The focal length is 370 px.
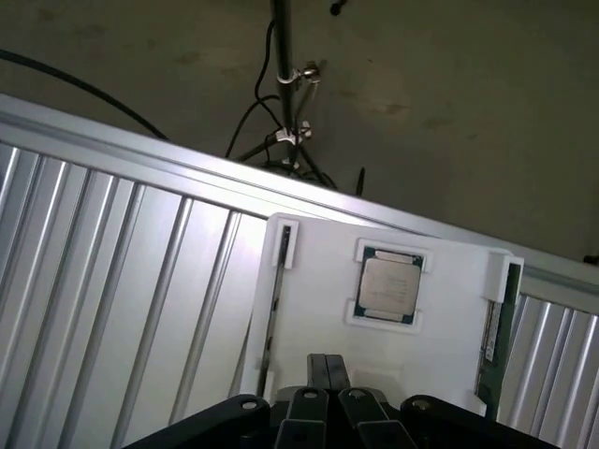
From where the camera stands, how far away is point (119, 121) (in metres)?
1.15

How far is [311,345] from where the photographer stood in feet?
0.93

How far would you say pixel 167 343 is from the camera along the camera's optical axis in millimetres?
290

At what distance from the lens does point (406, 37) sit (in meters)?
1.18

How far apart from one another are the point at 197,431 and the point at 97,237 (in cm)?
24.8

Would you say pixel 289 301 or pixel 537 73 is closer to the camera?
pixel 289 301

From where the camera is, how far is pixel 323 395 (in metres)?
0.11

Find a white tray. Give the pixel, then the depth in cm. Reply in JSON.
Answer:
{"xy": [440, 327], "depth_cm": 28.5}

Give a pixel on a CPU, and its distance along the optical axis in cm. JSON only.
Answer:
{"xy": [387, 288], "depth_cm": 27.3}

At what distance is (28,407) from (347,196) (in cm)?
30.2

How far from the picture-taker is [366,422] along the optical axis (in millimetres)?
90

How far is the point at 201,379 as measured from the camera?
0.951ft

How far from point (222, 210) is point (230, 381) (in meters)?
0.14

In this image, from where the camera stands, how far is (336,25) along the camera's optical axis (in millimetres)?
1173

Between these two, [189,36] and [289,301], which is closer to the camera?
[289,301]

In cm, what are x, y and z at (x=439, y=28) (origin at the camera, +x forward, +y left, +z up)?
(118.7, -45.8, 65.2)

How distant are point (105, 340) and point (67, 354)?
0.03 m

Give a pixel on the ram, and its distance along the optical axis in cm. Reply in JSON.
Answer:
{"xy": [494, 327], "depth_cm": 27.4}

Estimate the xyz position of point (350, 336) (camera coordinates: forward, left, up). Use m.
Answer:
(0.284, -0.040, -0.083)
